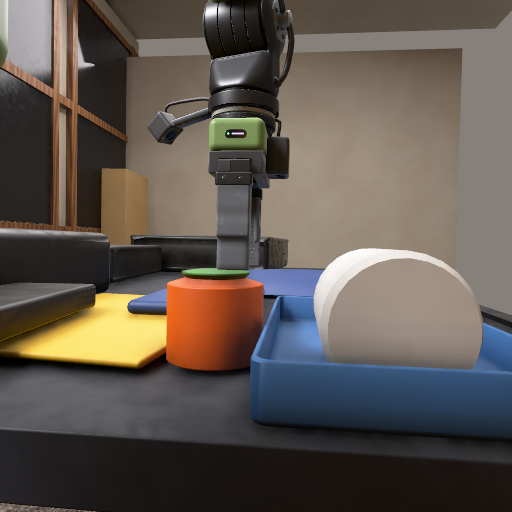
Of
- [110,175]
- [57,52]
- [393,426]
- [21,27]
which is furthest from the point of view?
[110,175]

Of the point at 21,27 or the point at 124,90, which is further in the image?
the point at 124,90

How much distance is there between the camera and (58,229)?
7.634 feet

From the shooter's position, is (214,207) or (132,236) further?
(214,207)

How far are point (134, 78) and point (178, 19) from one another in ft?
1.845

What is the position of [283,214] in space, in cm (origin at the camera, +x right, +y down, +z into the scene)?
(20.8, -31.5, 313.0)

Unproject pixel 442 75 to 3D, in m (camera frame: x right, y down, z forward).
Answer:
(1.349, -1.306, 2.987)

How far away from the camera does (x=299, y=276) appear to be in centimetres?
103.6

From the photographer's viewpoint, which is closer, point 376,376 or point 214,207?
point 376,376

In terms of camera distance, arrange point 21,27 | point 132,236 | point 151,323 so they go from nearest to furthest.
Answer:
point 151,323, point 132,236, point 21,27

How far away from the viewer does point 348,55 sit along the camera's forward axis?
3050 mm

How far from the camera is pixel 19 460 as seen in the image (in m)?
0.263

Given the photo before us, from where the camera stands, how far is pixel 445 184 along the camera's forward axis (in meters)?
3.006

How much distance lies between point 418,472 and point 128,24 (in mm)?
3773

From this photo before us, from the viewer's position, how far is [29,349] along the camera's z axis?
39.5cm

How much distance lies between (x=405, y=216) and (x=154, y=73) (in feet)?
7.224

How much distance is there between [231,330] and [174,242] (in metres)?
1.207

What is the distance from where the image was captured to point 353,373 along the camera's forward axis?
26.0 centimetres

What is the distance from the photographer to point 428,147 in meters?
3.011

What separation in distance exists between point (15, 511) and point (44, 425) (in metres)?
1.407

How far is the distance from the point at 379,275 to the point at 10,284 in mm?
539

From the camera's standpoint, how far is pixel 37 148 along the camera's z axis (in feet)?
7.048

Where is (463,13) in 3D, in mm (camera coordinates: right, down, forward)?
(1520, -1776, 3024)
